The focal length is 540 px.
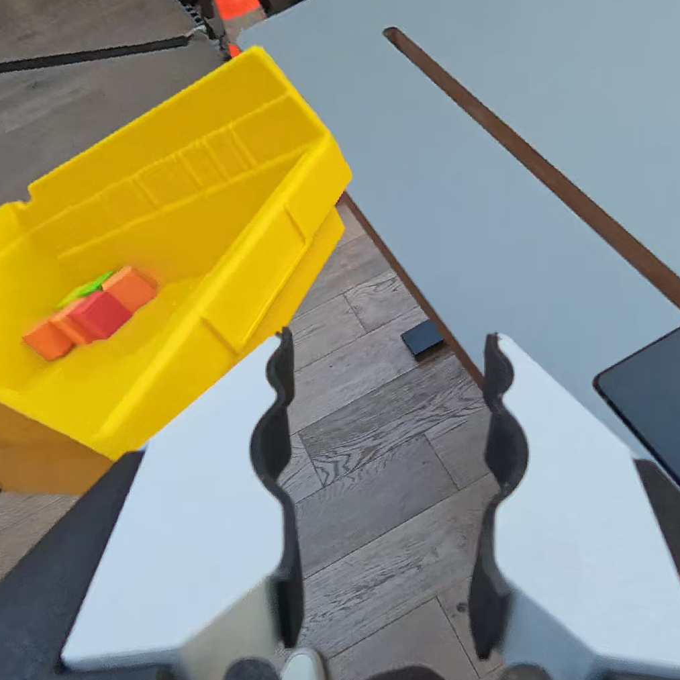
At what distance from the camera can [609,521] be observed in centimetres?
7.3

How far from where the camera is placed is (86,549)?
7.6cm

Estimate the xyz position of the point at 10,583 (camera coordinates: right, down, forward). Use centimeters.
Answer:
(-4.2, 3.2, 7.2)

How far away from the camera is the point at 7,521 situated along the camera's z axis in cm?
143.8

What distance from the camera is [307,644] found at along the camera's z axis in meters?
1.068

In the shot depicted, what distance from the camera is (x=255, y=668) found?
0.059 m

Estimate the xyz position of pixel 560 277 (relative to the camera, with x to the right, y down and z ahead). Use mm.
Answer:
(190, -51, 447)

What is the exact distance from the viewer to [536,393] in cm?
10.3

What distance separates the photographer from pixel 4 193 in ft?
7.535

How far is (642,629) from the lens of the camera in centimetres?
5.9

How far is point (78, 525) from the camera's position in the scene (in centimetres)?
8.0
